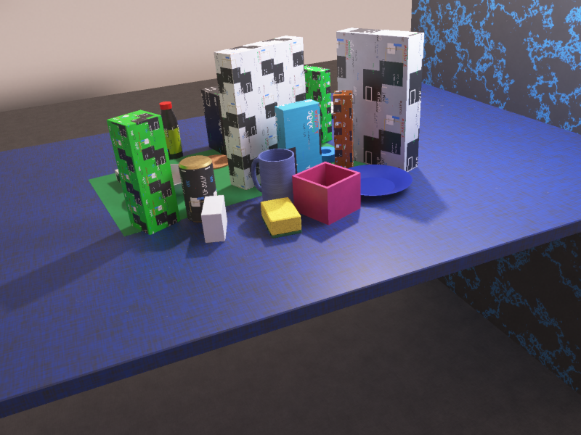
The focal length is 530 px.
What is the depth value of the surface at column 185, row 413 (metres)? Leave out the unit.
1.615
The box at column 256, row 98 — depth (metres)? Leave out the unit.
1.136
Give me the range from the camera to the sponge at column 281, row 217. [metres] Leave out the unit.
0.983
I'd like to know how much farther the surface at column 379, row 415 is than the surface at column 71, row 198 from where the camera is. [metres] Leave out the unit.
0.342
Quick one: how much further out is the surface at column 322, row 123 than the surface at column 317, row 175 (metres)? Leave out the unit.
0.312
Depth of the surface at column 173, row 202 from the viewer (metres)? Leave out the unit.
1.055
Which of the mug at column 274, row 174 and the surface at column 489, row 312 is at the front, depth-wise?
mug at column 274, row 174
What distance separates the mug at column 274, row 174 from the surface at column 322, row 123 (metres)? Leave out the unit.
0.421
